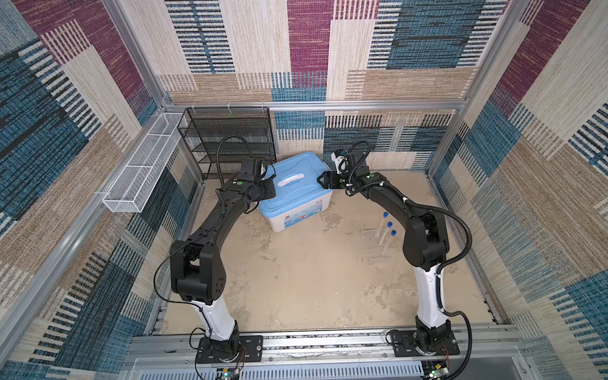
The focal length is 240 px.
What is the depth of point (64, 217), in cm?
55.9
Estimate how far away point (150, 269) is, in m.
0.853
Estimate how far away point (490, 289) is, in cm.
88.5
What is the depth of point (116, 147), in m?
0.728
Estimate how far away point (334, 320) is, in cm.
79.7
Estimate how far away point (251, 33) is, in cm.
78.2
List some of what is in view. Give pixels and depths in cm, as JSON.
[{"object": "aluminium base rail", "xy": [359, 357], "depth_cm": 73.0}, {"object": "black wire shelf rack", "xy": [222, 138], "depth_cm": 72.6}, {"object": "clear plastic tube rack", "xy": [377, 247], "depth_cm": 92.7}, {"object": "white wire mesh basket", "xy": [133, 189], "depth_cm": 71.8}]
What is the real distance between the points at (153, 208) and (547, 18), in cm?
136.4
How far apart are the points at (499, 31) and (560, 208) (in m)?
0.604
